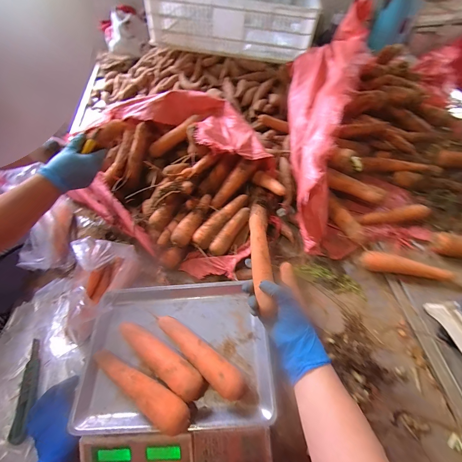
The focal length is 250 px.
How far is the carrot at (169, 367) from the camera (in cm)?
44.7
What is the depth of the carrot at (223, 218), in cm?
68.8
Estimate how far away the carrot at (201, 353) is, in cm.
44.7
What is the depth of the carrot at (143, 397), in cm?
42.3
